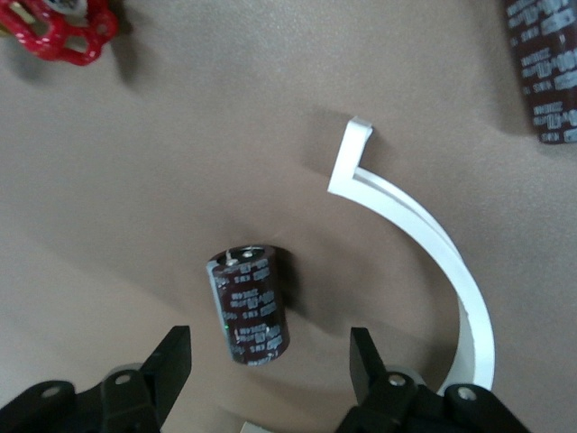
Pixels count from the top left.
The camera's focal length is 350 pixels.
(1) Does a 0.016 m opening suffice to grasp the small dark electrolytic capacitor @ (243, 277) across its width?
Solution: no
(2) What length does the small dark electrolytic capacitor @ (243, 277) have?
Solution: Estimated 0.053 m.
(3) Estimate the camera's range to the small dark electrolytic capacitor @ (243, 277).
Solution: The camera is 0.143 m from the small dark electrolytic capacitor @ (243, 277).
